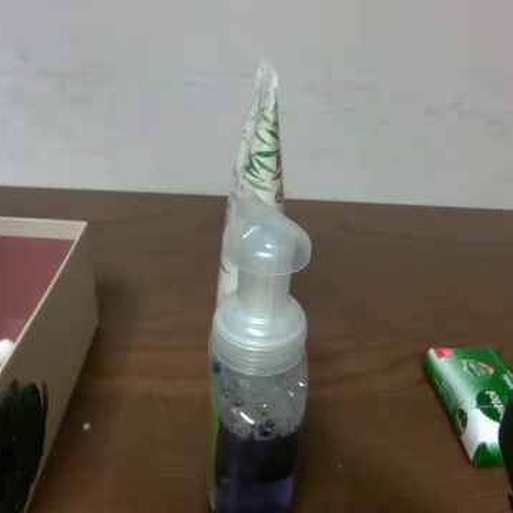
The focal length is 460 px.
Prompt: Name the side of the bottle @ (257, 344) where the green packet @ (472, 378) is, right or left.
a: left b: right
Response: b

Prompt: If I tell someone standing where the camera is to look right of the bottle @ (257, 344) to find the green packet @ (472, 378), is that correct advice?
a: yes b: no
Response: a

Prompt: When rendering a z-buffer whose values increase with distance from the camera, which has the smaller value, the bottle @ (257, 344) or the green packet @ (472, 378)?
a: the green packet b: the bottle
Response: b

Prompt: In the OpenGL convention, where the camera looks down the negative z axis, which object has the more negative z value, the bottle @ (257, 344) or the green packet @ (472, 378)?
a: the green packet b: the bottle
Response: a

